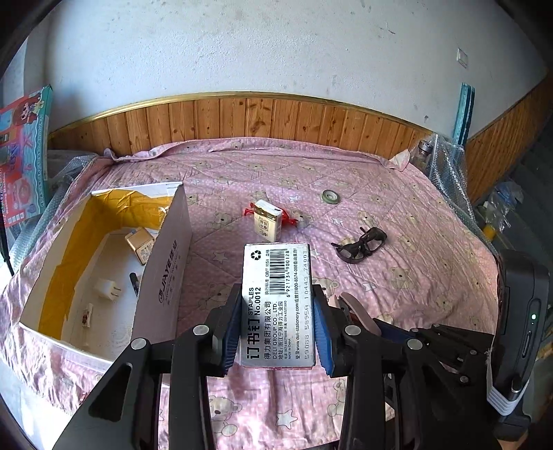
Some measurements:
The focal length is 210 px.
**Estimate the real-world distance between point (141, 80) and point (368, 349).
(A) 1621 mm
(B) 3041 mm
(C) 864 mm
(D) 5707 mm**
C

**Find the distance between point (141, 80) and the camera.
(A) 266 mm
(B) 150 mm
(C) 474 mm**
C

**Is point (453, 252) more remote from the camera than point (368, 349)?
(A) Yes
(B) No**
A

